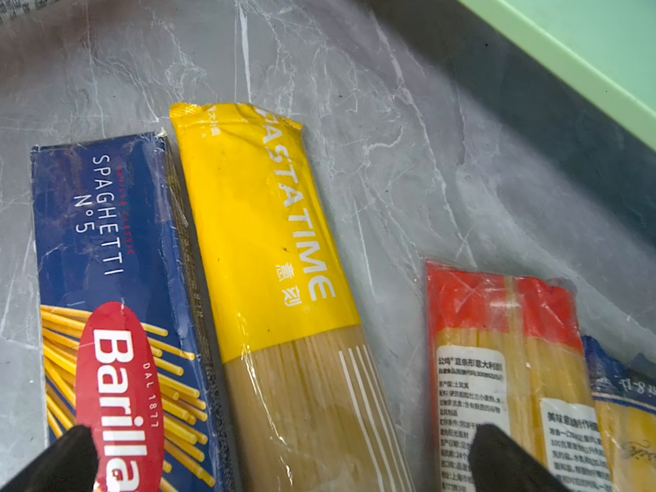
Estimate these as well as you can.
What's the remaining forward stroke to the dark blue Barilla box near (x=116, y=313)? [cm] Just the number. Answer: 7.5
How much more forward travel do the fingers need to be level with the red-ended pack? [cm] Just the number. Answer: 8.9
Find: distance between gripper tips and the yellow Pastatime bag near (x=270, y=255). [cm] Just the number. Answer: 11.3
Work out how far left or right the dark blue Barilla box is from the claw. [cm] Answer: left by 7.6
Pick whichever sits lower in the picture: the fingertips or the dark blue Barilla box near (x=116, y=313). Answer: the fingertips
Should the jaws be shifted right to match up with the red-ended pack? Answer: yes
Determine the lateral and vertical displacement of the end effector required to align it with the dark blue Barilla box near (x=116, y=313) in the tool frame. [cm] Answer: left by 7.6; down by 2.0
